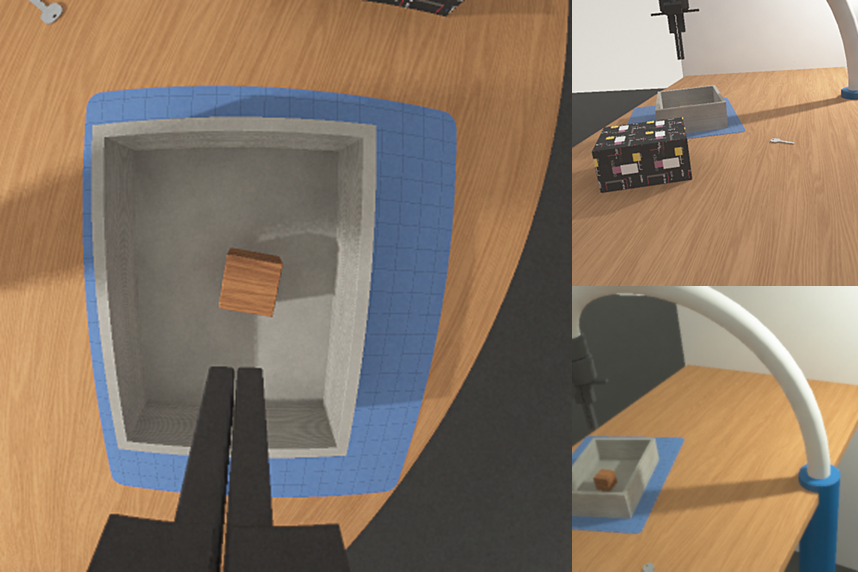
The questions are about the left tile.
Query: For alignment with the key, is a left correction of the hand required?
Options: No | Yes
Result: Yes
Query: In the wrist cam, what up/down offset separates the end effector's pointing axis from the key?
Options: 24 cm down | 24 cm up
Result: 24 cm up
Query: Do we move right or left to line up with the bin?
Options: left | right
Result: left
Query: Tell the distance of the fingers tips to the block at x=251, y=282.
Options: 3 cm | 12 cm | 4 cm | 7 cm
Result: 12 cm
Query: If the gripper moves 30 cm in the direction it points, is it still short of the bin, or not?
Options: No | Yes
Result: No
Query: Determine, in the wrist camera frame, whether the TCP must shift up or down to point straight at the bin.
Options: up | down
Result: up
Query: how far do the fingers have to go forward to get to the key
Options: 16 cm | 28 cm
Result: 16 cm
